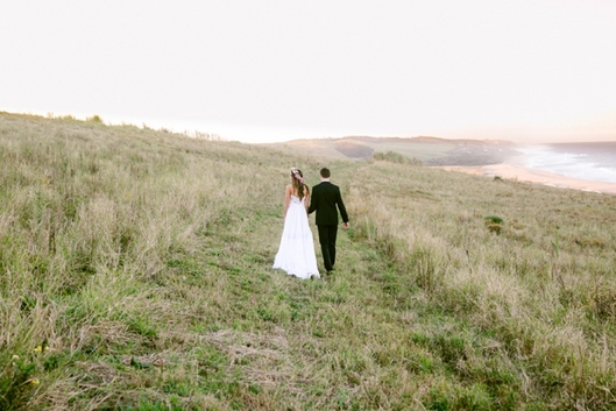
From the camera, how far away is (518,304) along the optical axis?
5620mm

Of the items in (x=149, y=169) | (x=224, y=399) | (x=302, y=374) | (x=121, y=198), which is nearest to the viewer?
(x=224, y=399)

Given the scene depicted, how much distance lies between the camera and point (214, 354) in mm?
4008

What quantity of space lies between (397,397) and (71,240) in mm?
5020

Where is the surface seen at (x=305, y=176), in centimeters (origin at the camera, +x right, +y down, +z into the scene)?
(-15, -221, 2623)

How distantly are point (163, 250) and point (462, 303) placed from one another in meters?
5.48

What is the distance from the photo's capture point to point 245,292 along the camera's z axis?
5.99m

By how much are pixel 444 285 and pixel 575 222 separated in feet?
52.4

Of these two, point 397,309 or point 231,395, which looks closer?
point 231,395

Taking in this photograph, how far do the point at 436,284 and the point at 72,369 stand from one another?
5967 millimetres

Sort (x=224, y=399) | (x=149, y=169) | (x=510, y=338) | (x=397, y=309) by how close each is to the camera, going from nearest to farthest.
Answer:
(x=224, y=399) → (x=510, y=338) → (x=397, y=309) → (x=149, y=169)

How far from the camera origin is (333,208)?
8078mm

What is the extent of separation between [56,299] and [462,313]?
5.82 m

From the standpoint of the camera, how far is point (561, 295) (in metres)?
6.52

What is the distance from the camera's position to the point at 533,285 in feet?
23.2

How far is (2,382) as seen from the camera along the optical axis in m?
2.57

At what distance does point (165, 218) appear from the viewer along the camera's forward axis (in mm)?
7750

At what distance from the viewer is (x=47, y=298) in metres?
3.91

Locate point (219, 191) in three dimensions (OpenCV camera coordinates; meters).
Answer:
(-3.16, -0.51, 12.53)

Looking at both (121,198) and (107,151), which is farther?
(107,151)

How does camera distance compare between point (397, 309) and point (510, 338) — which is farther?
point (397, 309)

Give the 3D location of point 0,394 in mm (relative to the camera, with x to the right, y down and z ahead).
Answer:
(-2142, 1314, 2507)

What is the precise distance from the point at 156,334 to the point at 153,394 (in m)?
1.03
